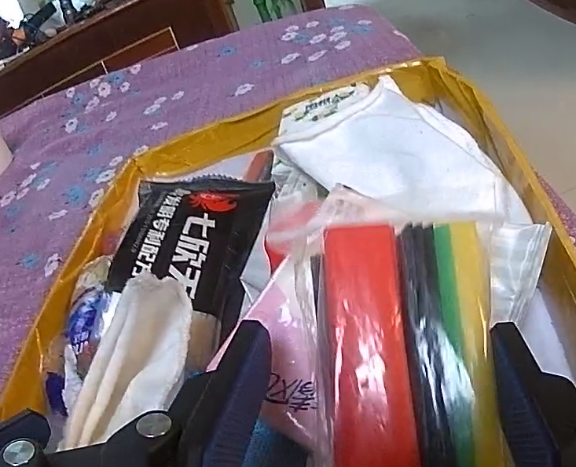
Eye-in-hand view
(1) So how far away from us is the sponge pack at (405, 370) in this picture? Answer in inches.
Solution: 4.1
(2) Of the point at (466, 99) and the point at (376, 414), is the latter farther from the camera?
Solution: No.
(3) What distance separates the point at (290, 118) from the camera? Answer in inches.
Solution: 10.3
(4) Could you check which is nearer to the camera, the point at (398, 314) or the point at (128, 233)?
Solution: point at (398, 314)
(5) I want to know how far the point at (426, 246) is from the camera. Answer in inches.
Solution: 4.7
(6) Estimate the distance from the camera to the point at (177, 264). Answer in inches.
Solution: 7.8
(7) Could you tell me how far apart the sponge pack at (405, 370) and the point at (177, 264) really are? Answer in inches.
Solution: 4.7
